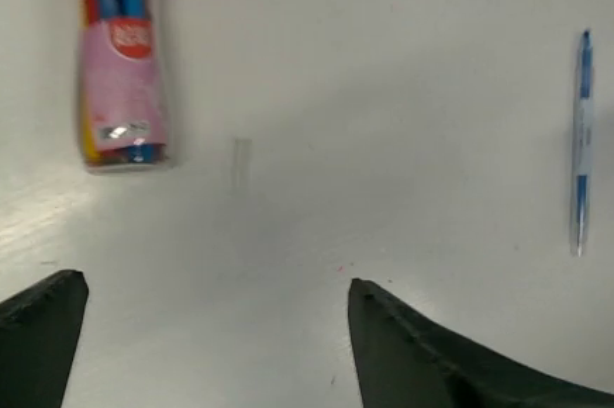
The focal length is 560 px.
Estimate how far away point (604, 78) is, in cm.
35.7
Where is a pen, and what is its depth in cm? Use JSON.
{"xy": [583, 114], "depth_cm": 35.4}
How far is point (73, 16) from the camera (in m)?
0.292
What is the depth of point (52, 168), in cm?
29.3
